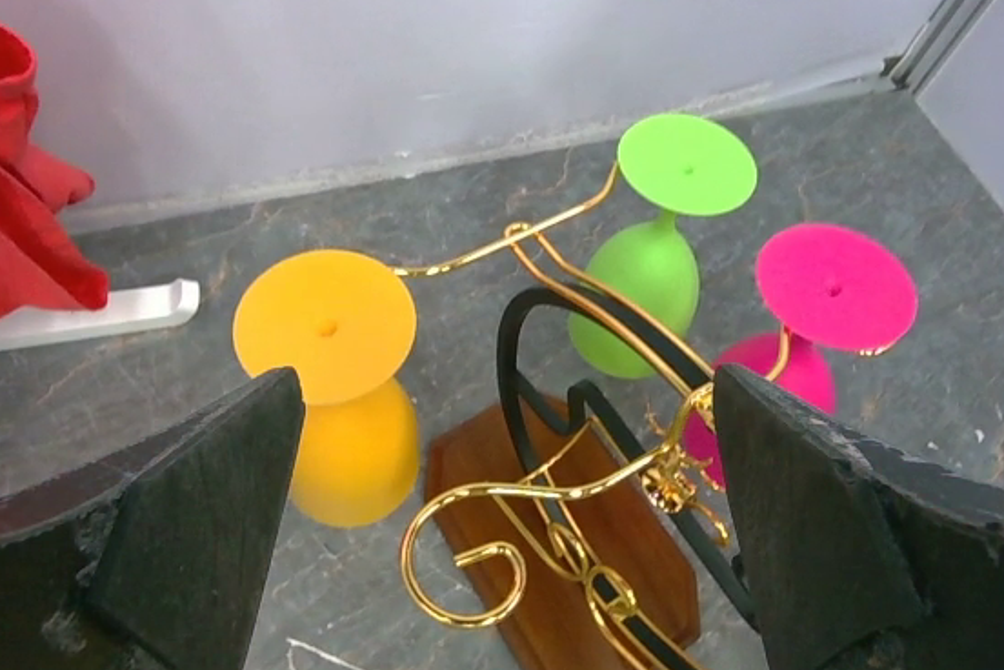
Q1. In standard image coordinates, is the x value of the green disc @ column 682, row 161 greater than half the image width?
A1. yes

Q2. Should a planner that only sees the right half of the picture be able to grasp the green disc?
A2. yes

